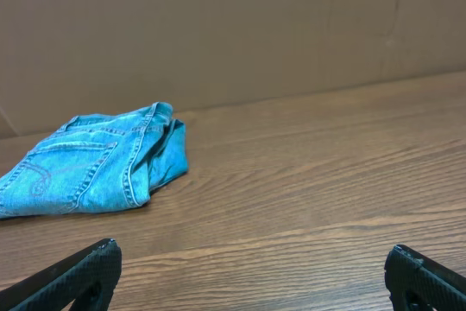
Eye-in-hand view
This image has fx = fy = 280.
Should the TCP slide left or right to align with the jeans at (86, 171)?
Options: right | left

left

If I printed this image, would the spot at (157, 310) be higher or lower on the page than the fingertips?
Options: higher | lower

lower

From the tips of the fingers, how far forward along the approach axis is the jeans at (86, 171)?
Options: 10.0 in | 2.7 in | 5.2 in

10.0 in

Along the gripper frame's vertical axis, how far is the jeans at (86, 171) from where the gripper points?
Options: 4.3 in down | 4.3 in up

4.3 in down

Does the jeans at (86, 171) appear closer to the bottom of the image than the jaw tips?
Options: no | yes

no

